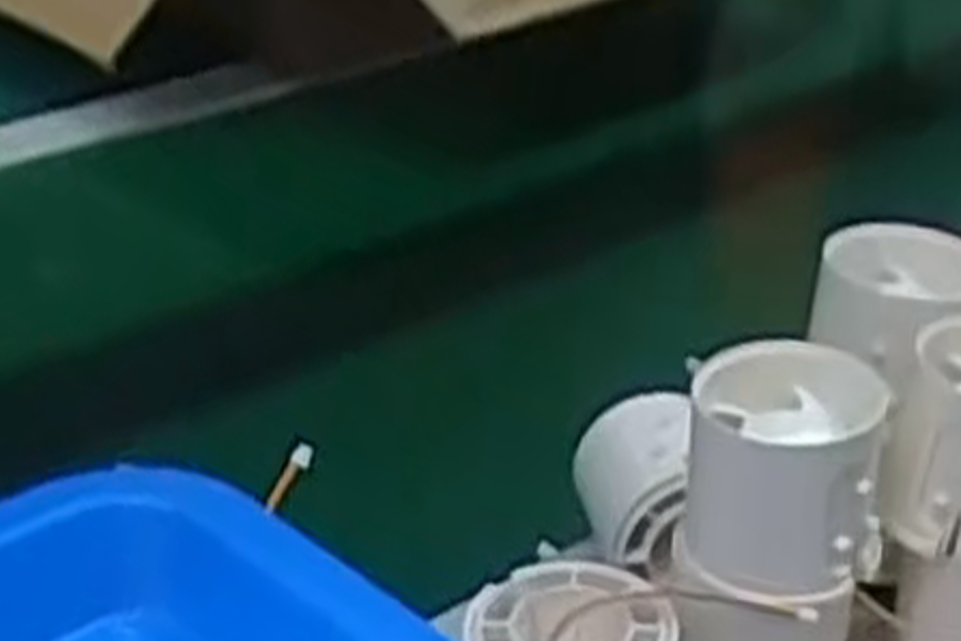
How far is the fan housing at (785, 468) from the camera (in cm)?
45.7
